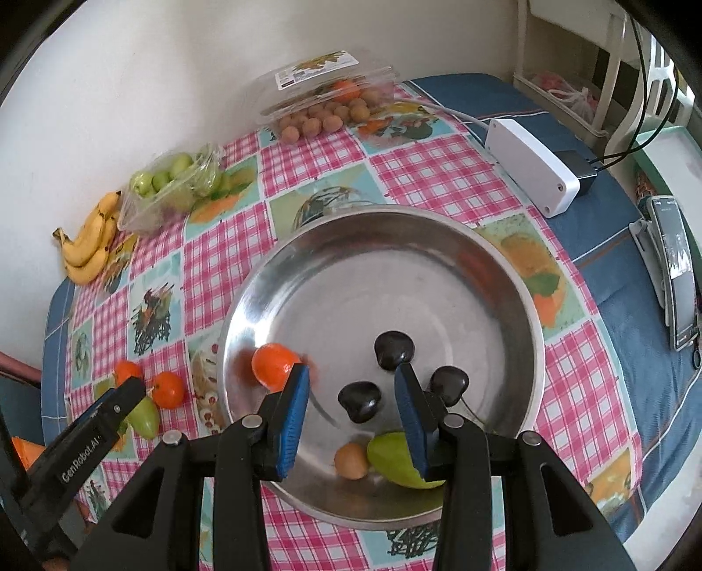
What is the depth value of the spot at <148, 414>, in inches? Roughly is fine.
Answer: 8
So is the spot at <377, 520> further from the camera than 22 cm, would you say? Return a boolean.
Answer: False
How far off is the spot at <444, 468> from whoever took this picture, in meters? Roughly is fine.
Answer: 0.06
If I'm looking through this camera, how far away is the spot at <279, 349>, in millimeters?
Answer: 180
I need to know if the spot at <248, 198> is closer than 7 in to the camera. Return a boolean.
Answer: False
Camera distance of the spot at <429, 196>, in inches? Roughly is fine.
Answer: 9
